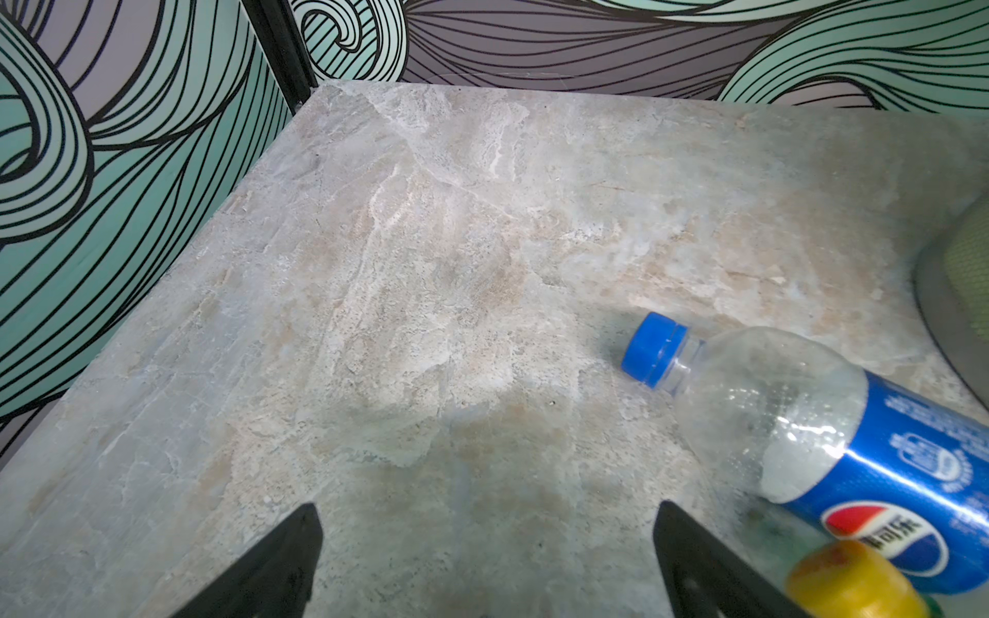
If you had to nudge the blue Pepsi label at 894,487 out of the gripper's reach, which direction, left or right, in the camera frame would you nudge it?
right
Judging by the camera image, is 'the gripper is not to the left of the blue Pepsi label at 894,487' false or true?
false
In a top-to-bottom list of what's in the photo, would the yellow cap at 842,582 be placed after the blue Pepsi label at 894,487?
yes
